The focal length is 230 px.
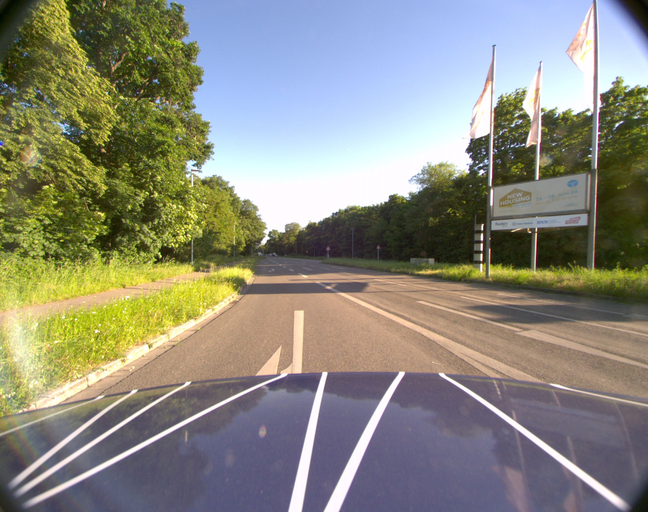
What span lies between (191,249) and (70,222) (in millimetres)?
9673

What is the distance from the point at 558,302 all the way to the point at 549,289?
1.33 m

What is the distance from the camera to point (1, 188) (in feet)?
32.7

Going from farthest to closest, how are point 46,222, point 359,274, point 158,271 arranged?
1. point 359,274
2. point 158,271
3. point 46,222

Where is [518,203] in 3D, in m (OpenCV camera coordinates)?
(8.67, -2.47, 10.22)

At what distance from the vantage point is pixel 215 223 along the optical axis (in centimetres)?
4239

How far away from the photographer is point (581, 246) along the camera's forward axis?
20.6m

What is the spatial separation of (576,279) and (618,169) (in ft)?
71.9

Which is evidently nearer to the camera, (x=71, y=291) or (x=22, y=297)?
(x=22, y=297)

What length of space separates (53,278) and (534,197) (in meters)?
19.0

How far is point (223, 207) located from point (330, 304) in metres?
43.3

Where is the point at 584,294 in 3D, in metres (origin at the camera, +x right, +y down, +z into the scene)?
(8.47, 1.16, 7.42)

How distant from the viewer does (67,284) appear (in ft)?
26.9

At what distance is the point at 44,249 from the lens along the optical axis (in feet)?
29.7

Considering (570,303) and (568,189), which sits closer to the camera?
(570,303)

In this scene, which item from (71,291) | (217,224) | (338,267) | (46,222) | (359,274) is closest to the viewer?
(71,291)

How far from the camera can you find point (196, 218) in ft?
52.6

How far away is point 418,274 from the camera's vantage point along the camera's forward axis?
15.3m

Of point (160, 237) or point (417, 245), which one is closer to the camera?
point (160, 237)

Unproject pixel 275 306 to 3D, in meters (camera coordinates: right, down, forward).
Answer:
(-1.66, 1.59, 7.51)

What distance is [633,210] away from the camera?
21009 mm

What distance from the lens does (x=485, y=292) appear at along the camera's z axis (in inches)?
370

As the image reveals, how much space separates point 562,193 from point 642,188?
20.9 m
